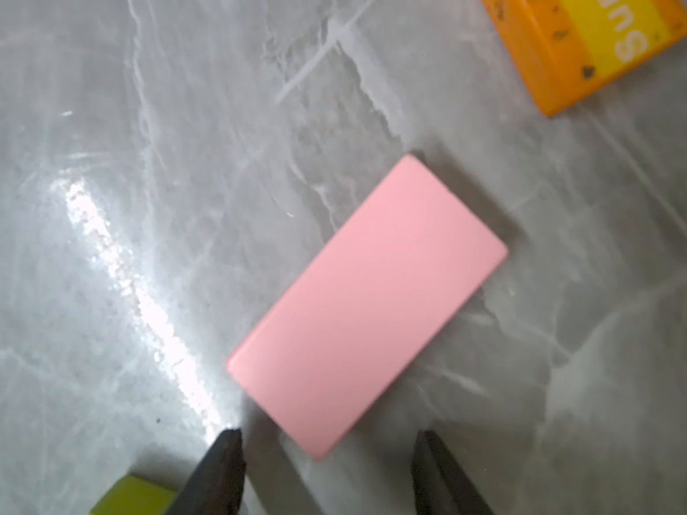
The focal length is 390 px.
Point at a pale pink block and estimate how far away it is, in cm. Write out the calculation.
Position in the image: (411, 255)
Edge pixels: (268, 414), (460, 201)
Span in the image = sqrt((460 - 268)^2 + (414 - 201)^2) = 287 px
Actual span ≈ 5.9 cm
Distance = focal length * actual span / span in the image = 390 * 5.9 / 287 = 8.0 cm
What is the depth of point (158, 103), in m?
0.101
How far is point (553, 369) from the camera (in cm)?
9.6
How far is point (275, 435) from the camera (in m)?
0.101
